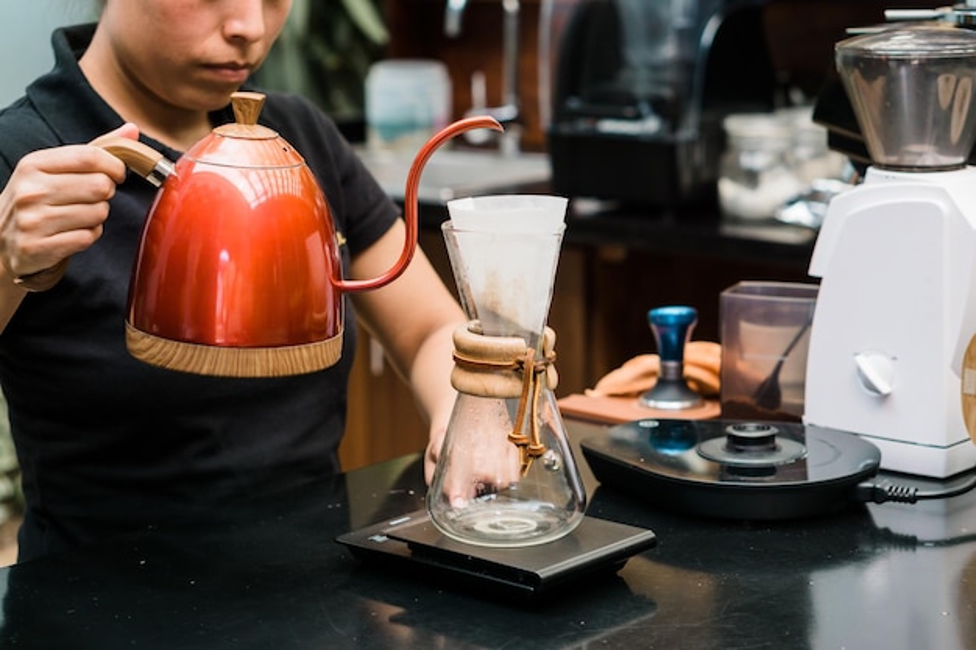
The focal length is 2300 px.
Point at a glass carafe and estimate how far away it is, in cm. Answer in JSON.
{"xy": [505, 382], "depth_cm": 148.3}
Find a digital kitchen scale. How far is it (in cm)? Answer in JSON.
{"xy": [499, 563], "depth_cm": 147.4}
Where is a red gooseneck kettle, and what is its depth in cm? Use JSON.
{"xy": [242, 251], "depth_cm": 147.6}
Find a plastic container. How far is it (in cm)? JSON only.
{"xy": [766, 348], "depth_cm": 191.9}
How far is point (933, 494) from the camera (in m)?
1.724
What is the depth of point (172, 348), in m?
1.493
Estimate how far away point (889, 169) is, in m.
1.831
